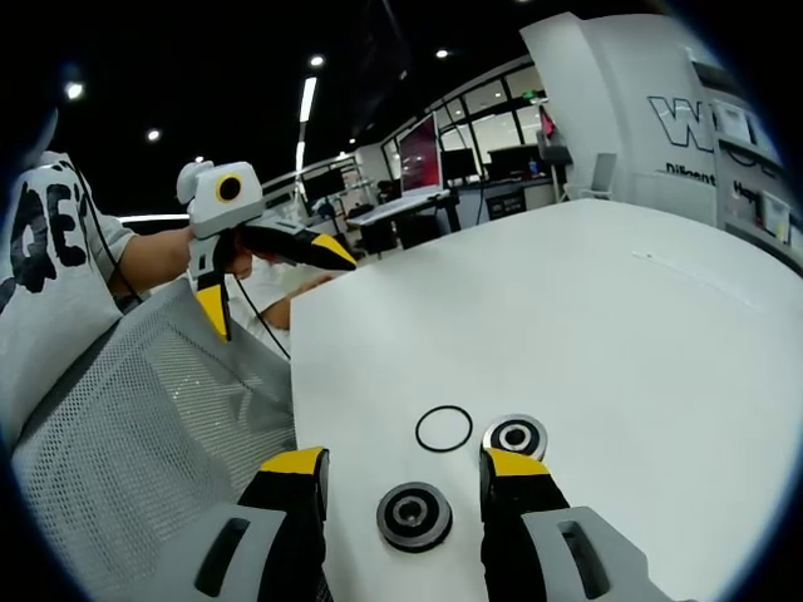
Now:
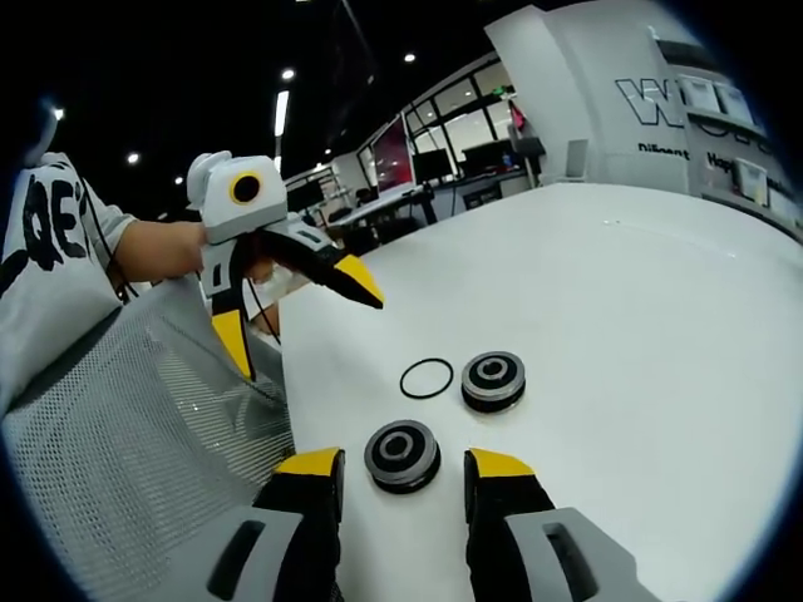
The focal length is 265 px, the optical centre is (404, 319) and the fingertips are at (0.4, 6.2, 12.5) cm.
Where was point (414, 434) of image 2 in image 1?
[428, 499]
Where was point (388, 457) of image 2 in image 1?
[401, 521]
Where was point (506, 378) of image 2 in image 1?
[527, 448]
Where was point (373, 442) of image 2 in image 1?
[386, 501]
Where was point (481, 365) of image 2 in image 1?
[503, 432]
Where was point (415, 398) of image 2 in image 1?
[430, 450]
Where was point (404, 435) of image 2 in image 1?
[418, 501]
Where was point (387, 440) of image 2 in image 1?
[400, 504]
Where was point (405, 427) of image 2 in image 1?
[419, 490]
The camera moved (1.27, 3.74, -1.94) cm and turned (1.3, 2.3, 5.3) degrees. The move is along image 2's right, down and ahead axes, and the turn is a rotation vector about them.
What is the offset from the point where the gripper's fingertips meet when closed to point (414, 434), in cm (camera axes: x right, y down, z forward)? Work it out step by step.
Same point in image 1: (428, 499)
Lens distortion: too large to triangulate
Depth ≈ 14.0 cm
Right of the camera ≈ 0.6 cm
Down from the camera ≈ 6.5 cm
Offset = (right, down, depth) − fingertips = (0.6, 6.5, 14.0) − (0.4, 6.2, 12.5) = (0.2, 0.3, 1.5) cm
Is that point where the fingertips would close? maybe
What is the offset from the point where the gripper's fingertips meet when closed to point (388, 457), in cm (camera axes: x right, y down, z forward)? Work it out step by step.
Same point in image 1: (401, 521)
Lens distortion: too large to triangulate
Depth ≈ 13.1 cm
Right of the camera ≈ -0.9 cm
Down from the camera ≈ 7.5 cm
Offset = (right, down, depth) − fingertips = (-0.9, 7.5, 13.1) − (0.4, 6.2, 12.5) = (-1.3, 1.3, 0.6) cm
Is that point where the fingertips would close? maybe
